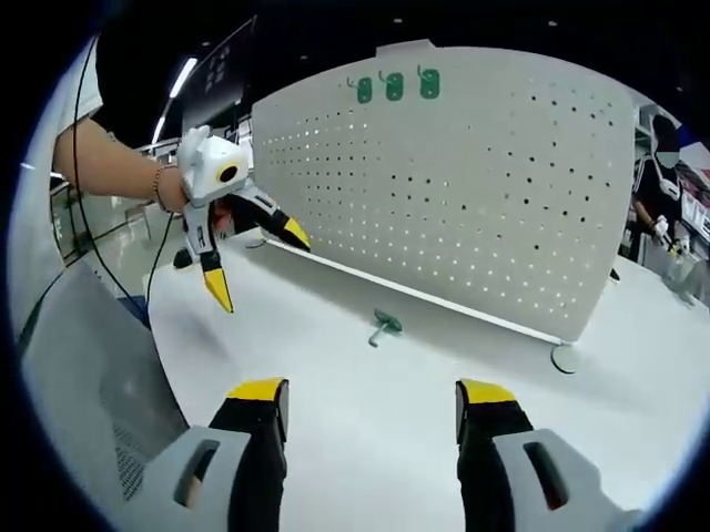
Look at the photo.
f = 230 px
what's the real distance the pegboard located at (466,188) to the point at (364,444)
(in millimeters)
They're about 299 millimeters apart.
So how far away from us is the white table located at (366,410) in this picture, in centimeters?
19.7 centimeters, roughly.
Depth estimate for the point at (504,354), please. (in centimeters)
It's about 25.1 centimeters away.
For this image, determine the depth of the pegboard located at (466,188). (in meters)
It's about 0.260 meters away.
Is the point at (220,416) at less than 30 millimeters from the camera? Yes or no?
no
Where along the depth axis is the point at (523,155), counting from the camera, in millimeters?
Estimated at 200 millimeters.
